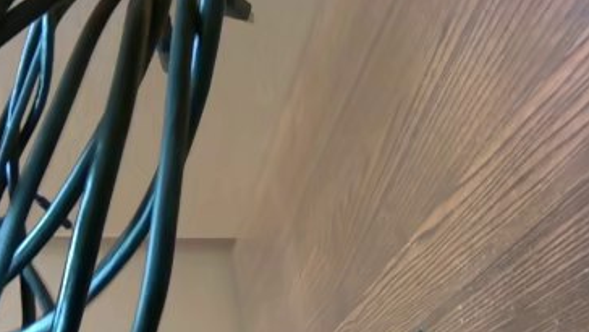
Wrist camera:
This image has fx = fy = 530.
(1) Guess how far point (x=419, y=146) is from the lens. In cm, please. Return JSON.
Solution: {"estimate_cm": 50.4}
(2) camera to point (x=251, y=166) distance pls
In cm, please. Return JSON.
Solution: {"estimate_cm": 99.0}
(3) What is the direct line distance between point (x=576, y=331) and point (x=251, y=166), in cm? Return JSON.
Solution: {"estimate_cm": 70.9}
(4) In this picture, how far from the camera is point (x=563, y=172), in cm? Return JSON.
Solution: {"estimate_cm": 35.1}
